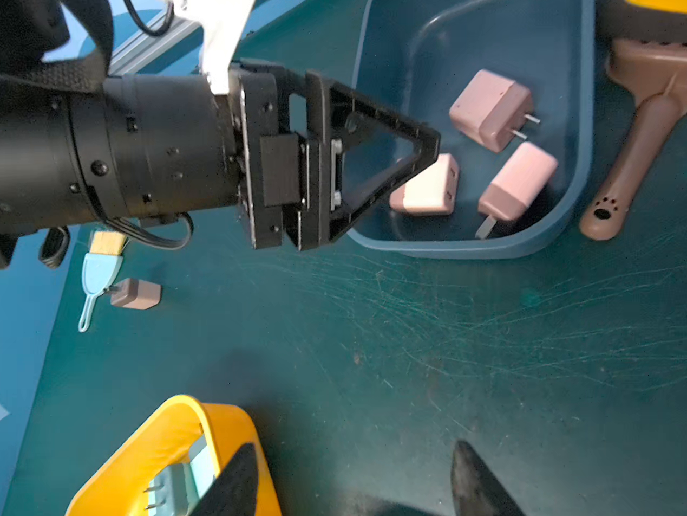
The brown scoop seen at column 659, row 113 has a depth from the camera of twenty-three centimetres.
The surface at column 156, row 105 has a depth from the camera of fourteen centimetres.
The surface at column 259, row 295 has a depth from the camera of thirty-nine centimetres.
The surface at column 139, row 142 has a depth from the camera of fourteen centimetres.
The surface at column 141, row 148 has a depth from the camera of fourteen centimetres.
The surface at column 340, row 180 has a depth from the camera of sixteen centimetres.
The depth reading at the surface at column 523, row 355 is twenty-four centimetres.
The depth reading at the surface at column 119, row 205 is fifteen centimetres.
